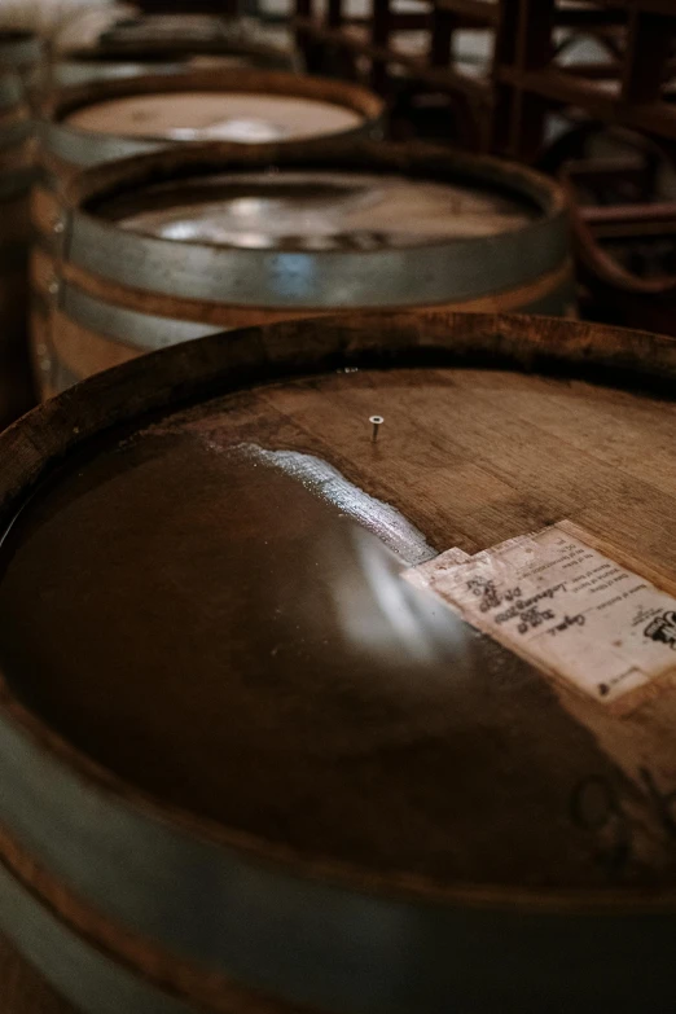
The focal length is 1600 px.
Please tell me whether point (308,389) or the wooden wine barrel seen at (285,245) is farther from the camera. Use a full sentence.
Between point (308,389) and the wooden wine barrel seen at (285,245), the greater distance from the camera belongs to the wooden wine barrel seen at (285,245).
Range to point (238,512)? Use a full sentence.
Point (238,512) appears at a camera distance of 4.6 ft.
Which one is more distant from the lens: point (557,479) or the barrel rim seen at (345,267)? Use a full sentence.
Out of point (557,479) and the barrel rim seen at (345,267), the one further from the camera is the barrel rim seen at (345,267).
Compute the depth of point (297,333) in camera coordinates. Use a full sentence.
Point (297,333) appears at a camera distance of 5.2 ft.
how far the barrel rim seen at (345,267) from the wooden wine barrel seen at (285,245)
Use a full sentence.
In the real scene, the barrel rim seen at (345,267) and the wooden wine barrel seen at (285,245) are separated by 0.7 ft, point to point.
